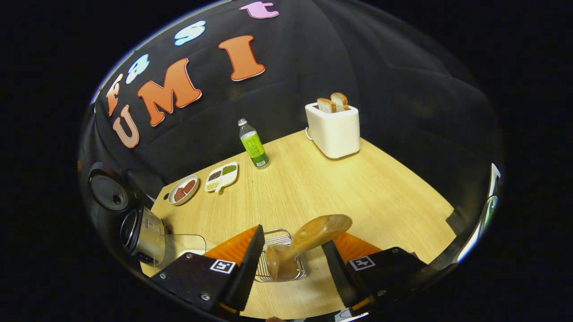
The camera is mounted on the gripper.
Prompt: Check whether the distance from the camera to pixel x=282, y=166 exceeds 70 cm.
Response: No

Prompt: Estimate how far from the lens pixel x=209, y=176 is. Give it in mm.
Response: Somewhere near 580 mm.

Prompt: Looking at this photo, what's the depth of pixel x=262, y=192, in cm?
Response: 41.2 cm or so.

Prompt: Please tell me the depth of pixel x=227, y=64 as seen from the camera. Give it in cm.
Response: I'd say 45.4 cm.

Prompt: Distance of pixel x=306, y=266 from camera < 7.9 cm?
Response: No

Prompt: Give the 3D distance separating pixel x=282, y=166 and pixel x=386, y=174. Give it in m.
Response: The distance is about 0.328 m.

